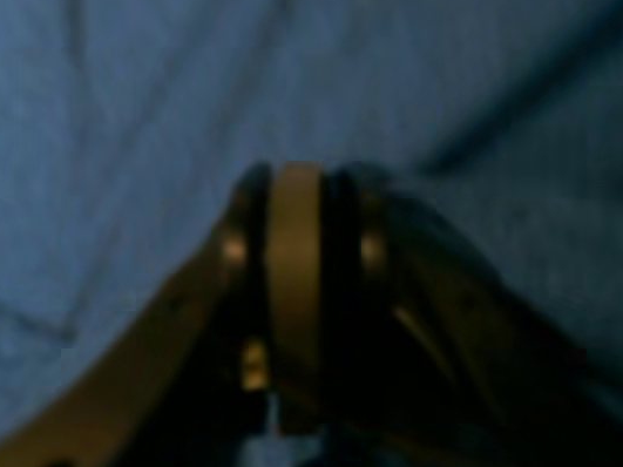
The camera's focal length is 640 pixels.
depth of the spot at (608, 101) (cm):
13.8
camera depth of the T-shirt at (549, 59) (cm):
14.5
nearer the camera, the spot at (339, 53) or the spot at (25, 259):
spot at (339, 53)
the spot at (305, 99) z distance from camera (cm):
20.0
